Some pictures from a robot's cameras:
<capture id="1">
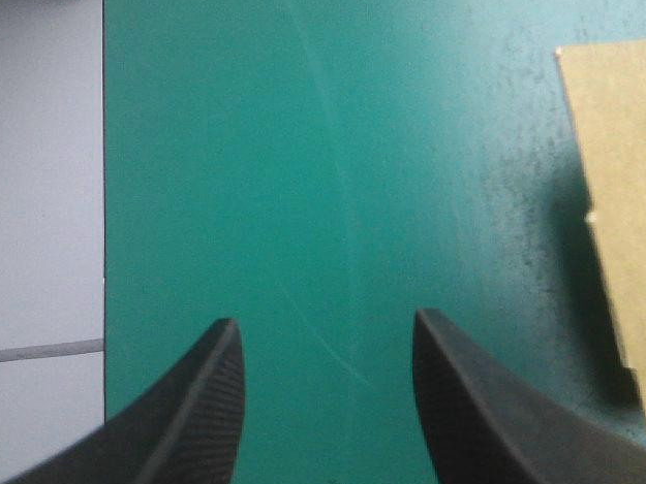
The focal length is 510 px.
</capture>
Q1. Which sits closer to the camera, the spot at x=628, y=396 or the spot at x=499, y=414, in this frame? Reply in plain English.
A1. Looks like the spot at x=499, y=414.

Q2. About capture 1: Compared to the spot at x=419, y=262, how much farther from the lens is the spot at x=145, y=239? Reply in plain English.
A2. Looks like 7.6 cm.

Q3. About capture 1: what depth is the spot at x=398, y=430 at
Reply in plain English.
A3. Somewhere near 31.2 cm.

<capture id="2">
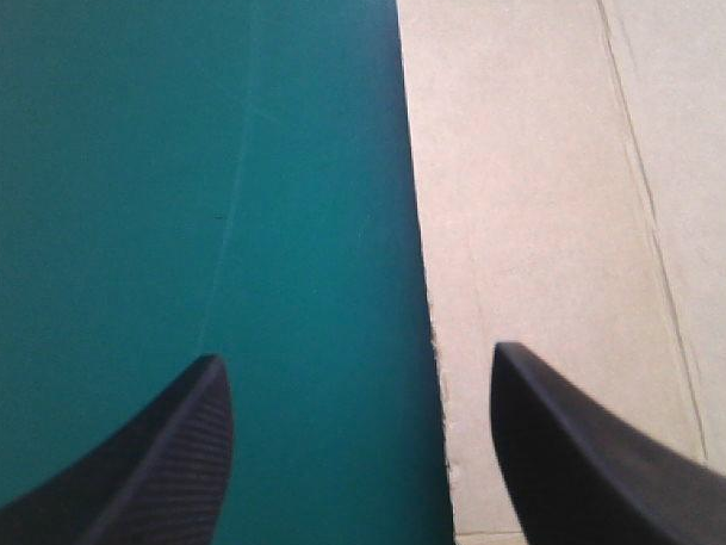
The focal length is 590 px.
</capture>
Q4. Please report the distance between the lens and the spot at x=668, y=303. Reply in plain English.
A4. Looks like 24.9 cm.

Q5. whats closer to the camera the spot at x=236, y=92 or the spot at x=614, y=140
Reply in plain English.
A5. That's the spot at x=614, y=140.

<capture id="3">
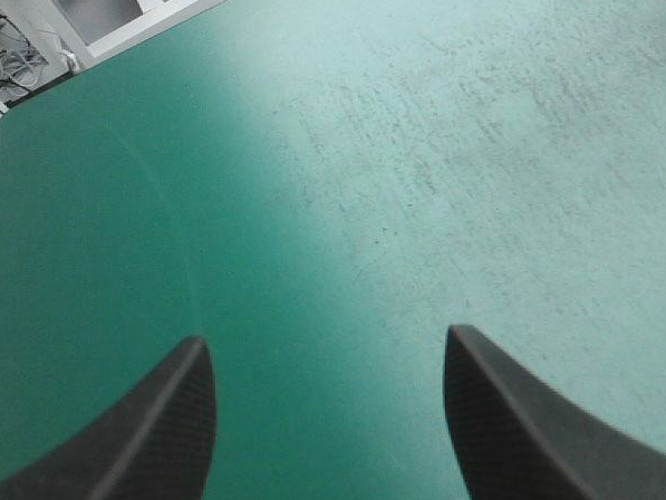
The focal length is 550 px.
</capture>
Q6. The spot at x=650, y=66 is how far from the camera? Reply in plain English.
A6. 47.1 cm or so.

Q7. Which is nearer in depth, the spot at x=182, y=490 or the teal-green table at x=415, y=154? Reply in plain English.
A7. The spot at x=182, y=490 is closer.

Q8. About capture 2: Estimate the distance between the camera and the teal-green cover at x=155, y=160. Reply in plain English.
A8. Depth: 32.8 cm.

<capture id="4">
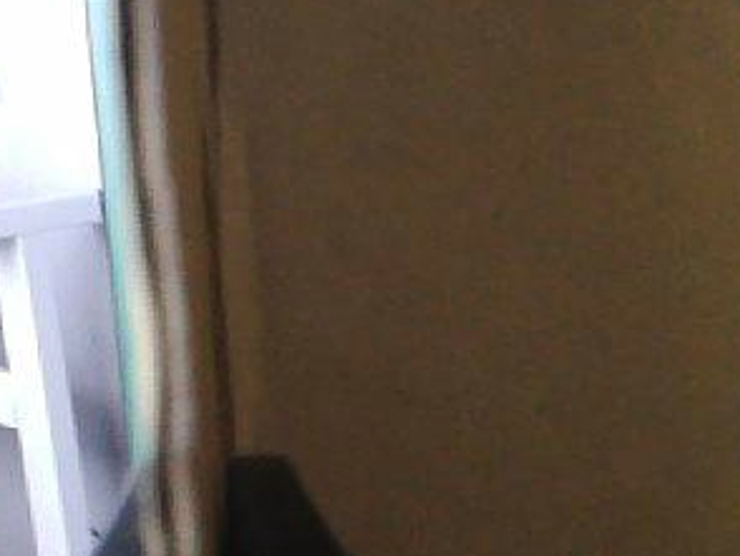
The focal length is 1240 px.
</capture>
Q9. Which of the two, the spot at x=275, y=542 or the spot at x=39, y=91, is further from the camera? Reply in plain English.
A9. The spot at x=39, y=91, it's more distant.

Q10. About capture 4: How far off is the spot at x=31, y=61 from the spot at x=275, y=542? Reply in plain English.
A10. ~228.4 cm

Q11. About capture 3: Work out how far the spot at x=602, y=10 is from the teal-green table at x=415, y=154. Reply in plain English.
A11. The distance is about 22.7 cm.

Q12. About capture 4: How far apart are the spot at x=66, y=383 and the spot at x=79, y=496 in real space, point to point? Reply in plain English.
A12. Estimated: 22.5 cm.

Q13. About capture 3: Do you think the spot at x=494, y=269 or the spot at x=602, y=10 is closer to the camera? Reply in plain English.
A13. The spot at x=494, y=269 is nearer the lens.

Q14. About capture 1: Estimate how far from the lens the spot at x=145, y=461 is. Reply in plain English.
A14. Roughly 6.7 cm.

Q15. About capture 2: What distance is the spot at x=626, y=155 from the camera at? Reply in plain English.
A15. That's 26.7 cm.

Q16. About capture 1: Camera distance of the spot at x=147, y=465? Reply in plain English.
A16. Around 6.6 cm.

